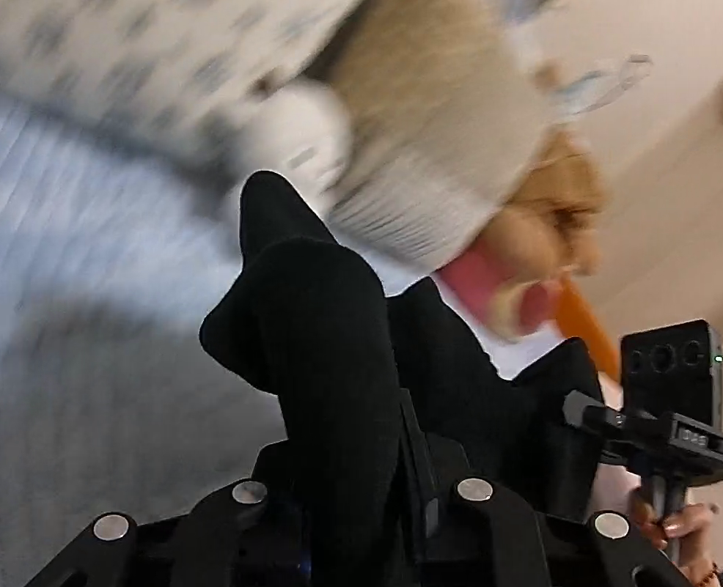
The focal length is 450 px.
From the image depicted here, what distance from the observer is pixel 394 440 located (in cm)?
9.7

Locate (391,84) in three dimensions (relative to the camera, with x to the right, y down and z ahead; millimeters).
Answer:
(31, -211, 426)

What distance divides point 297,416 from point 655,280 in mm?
2853

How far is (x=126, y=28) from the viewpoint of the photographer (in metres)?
0.26

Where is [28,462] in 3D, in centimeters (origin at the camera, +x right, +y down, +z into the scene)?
(-15.8, 8.0, 16.2)

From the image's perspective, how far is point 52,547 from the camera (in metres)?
0.15

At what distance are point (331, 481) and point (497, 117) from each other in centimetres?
50.5

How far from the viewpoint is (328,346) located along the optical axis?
0.10m

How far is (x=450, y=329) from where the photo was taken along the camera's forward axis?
0.731ft

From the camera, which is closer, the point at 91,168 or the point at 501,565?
the point at 501,565

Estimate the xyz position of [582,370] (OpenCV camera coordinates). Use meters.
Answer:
(0.128, 0.044, 0.239)

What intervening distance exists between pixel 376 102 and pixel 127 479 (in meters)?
0.40

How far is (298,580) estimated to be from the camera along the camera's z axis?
0.07 meters

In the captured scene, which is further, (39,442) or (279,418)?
(279,418)

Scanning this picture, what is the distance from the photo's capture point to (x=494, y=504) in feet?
0.26

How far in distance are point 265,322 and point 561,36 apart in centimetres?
118.0

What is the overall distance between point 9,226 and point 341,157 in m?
0.31

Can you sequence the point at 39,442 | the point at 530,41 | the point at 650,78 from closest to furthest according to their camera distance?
the point at 39,442
the point at 530,41
the point at 650,78

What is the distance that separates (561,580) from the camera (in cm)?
6.8

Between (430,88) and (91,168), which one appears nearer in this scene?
(91,168)

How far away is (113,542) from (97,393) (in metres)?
0.18

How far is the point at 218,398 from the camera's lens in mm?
280

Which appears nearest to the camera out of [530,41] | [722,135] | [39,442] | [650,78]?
[39,442]
